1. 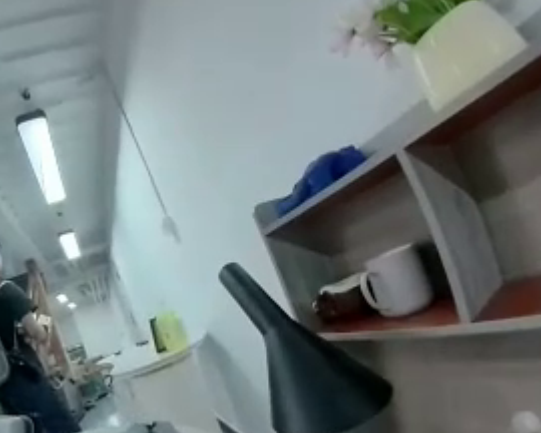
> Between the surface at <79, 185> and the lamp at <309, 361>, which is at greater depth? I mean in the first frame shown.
Comparing the lamp at <309, 361> and the surface at <79, 185>, the more distant object is the surface at <79, 185>.
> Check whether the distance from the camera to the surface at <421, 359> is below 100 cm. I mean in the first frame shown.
Yes.
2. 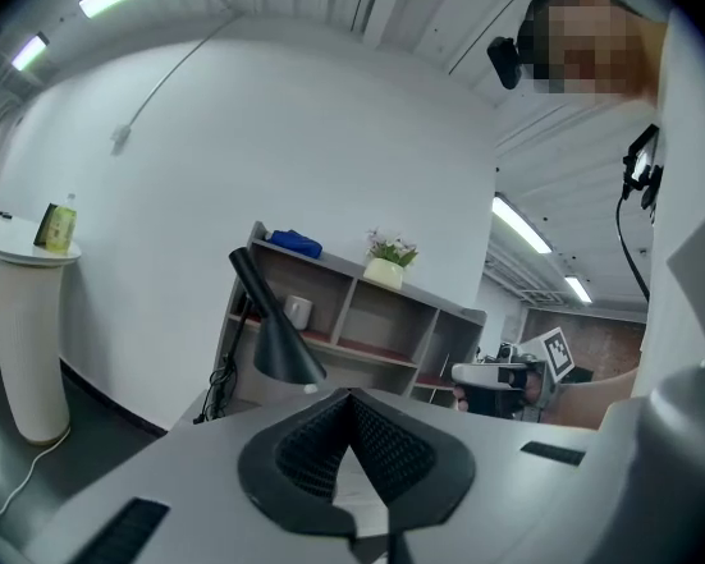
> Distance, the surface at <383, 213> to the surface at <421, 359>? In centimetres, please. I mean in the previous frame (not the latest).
Going straight from the surface at <383, 213> to the surface at <421, 359> covers 26.7 cm.
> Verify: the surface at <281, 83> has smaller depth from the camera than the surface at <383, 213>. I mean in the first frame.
No.
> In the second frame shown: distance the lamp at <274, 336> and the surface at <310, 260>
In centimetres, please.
distance from the lamp at <274, 336> to the surface at <310, 260> is roughly 24.5 cm
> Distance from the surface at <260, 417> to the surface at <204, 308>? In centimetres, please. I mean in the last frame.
The segment joining the surface at <204, 308> and the surface at <260, 417> has a length of 74.1 cm.
